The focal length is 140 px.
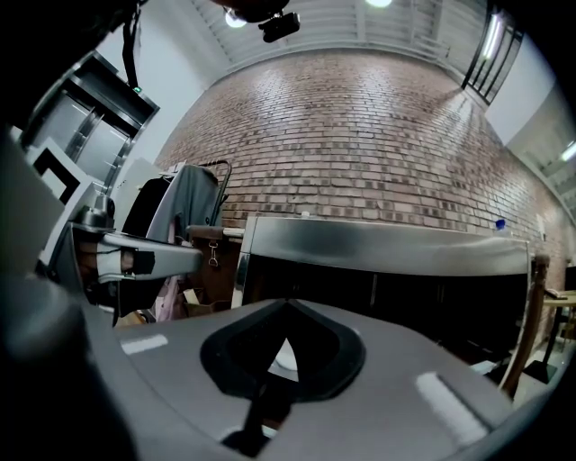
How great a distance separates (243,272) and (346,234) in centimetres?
20.5

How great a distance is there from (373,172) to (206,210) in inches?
38.93

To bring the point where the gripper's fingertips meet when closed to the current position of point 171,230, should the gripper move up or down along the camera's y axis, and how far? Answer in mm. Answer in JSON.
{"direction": "up", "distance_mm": 48}

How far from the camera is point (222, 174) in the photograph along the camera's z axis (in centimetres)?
98.8

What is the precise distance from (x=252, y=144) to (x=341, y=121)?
28.94 inches

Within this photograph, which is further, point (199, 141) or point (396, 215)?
point (199, 141)

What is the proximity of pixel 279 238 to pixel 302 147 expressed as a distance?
0.861 m

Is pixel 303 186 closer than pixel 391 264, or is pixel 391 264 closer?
pixel 391 264

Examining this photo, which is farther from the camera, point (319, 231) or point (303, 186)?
point (303, 186)

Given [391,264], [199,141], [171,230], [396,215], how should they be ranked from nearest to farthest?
[391,264] → [171,230] → [396,215] → [199,141]

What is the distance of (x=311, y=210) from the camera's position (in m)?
0.740

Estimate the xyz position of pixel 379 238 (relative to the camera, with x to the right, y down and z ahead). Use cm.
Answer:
(13.9, 1.3, 18.7)

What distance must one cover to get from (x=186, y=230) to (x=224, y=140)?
121.9 cm

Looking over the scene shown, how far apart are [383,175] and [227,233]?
858 millimetres

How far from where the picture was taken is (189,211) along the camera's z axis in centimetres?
57.7

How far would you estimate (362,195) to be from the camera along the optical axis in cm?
68.3

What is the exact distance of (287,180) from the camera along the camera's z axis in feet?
2.715

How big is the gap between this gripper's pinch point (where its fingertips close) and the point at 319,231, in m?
0.139

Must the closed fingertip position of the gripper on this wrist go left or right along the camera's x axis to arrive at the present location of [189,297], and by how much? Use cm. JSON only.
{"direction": "left", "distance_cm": 23.5}

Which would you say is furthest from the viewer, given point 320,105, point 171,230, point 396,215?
point 320,105

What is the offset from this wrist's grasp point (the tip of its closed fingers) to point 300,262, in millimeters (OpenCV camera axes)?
(25, 2, 116)

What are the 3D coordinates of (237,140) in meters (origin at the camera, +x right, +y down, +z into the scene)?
(-0.483, -0.832, 1.078)

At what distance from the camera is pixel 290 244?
23.6 cm

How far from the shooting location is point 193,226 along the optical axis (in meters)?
0.351

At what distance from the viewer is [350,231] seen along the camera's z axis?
20.5 cm

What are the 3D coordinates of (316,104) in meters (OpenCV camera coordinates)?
(0.242, -1.122, 0.952)

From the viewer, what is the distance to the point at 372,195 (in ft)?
2.187
